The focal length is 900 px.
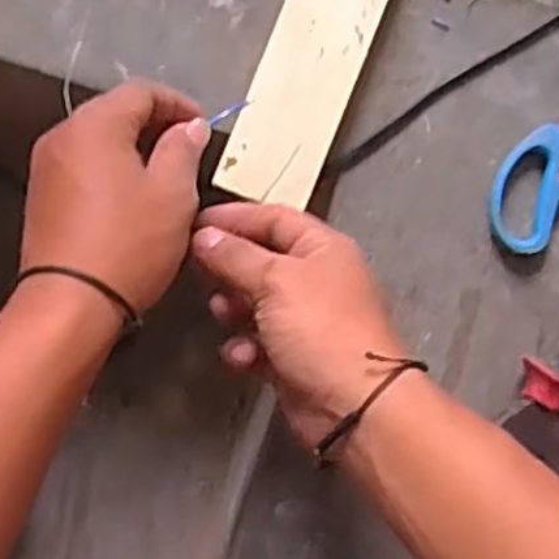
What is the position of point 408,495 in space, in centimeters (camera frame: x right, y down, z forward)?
(4.9, 8.1, 34.8)

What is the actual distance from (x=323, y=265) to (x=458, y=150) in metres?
0.136

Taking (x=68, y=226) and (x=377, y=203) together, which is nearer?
(x=68, y=226)

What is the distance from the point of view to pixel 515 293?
484 mm

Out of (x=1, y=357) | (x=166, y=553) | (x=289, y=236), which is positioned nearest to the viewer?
(x=1, y=357)

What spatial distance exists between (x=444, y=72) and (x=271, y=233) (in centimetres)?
13.8

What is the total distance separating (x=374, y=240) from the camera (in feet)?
1.585

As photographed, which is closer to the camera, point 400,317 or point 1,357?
point 1,357

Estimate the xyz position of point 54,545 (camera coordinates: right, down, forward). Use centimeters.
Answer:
(-17.2, 20.2, 70.7)

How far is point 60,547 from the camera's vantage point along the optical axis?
70.7 centimetres

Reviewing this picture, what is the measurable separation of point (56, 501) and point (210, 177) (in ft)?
1.156

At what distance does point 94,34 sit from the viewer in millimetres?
477

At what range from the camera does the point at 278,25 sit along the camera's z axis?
46.9 cm

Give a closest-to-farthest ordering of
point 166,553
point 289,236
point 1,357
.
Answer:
point 1,357, point 289,236, point 166,553

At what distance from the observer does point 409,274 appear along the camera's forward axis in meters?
0.486

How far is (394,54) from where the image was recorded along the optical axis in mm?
482

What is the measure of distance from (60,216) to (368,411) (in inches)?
5.64

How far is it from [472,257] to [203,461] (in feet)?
1.000

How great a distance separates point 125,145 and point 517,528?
211mm

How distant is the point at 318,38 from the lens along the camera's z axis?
18.39 inches

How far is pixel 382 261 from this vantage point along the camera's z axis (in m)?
0.484

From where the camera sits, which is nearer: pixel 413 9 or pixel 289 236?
pixel 289 236

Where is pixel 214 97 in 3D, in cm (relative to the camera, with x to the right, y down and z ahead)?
(-3.5, -9.9, 48.3)
